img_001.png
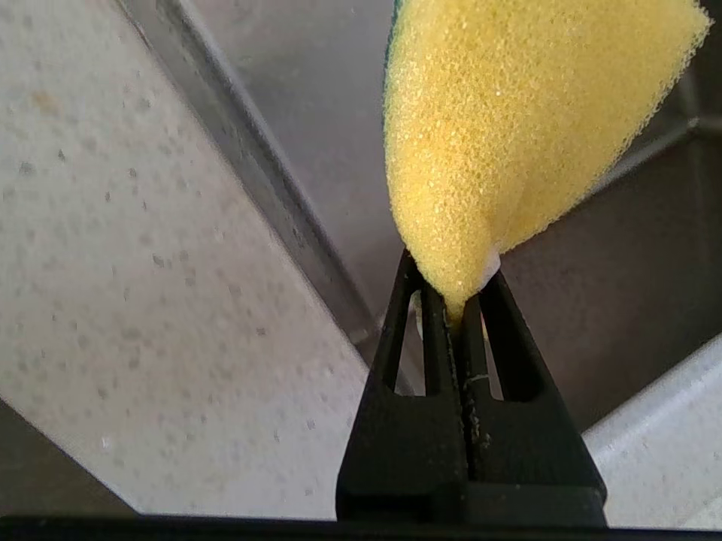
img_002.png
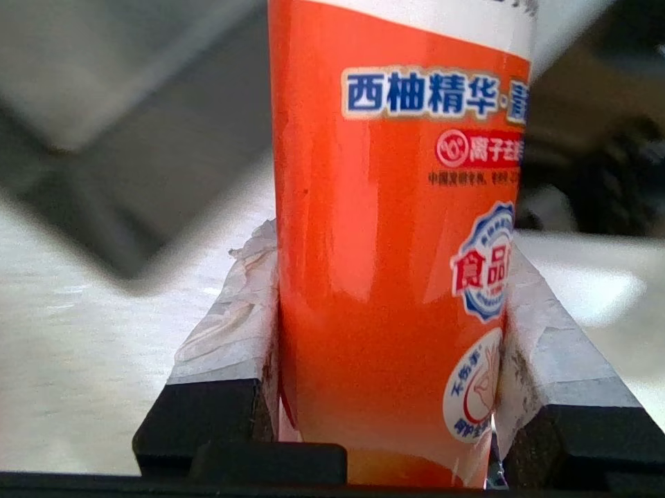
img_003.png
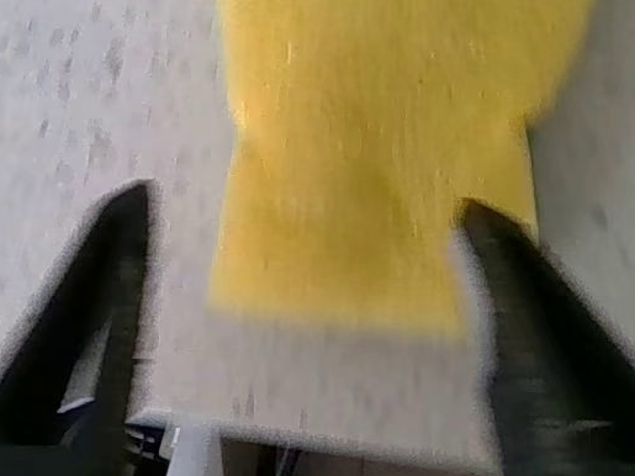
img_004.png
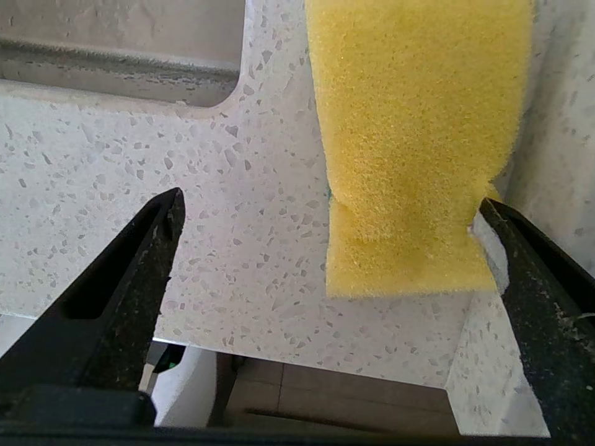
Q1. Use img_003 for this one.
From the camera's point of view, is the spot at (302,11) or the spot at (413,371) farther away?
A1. The spot at (413,371).

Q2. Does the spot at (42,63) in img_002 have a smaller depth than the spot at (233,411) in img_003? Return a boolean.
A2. False

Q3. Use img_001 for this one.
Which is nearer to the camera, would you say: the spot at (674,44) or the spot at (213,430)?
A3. The spot at (674,44).

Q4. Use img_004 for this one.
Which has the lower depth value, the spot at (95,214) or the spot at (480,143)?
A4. The spot at (480,143).

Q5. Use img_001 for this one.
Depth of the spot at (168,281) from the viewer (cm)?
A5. Roughly 16.4 cm.

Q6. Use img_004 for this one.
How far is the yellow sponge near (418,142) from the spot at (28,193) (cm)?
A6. Roughly 16.2 cm.

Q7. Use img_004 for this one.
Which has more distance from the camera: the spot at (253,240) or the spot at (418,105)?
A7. The spot at (253,240).

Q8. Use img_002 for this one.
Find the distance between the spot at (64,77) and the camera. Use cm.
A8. Roughly 37.1 cm.

